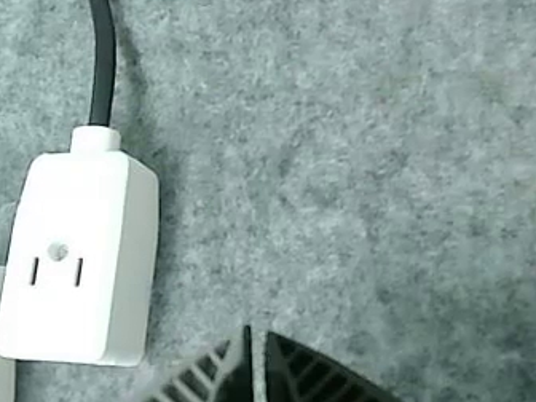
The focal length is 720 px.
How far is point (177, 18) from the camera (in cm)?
19.6
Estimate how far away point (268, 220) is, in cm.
17.3
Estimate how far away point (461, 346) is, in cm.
15.0
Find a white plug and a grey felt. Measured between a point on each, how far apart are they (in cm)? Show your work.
White plug: pixel (75, 303), depth: about 16.2 cm
Grey felt: pixel (479, 109), depth: about 16.2 cm
Gap across the image: about 10.1 cm
Depth gap = 16.2 - 16.2 = 0.0 cm
Distance = sqrt(gap across the image^2 + depth gap^2) = sqrt(10.1^2 + 0.0^2) = 10.1 cm
